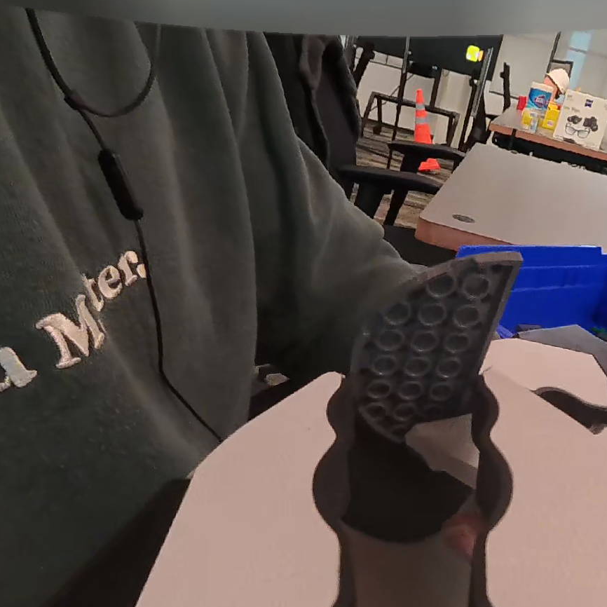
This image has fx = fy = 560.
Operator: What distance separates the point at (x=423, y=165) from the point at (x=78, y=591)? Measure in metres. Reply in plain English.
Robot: They're about 5.083 m apart.
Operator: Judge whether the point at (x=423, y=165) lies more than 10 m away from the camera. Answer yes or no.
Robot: no
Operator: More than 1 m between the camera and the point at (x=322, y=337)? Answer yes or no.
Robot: no
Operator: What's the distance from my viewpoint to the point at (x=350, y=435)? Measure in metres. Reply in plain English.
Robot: That's 0.116 m.
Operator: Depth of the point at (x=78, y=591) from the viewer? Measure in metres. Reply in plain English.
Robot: 0.075 m, roughly.
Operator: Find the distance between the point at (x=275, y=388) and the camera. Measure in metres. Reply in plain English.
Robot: The depth is 0.460 m.
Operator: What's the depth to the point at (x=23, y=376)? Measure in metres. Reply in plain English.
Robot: Roughly 0.189 m.
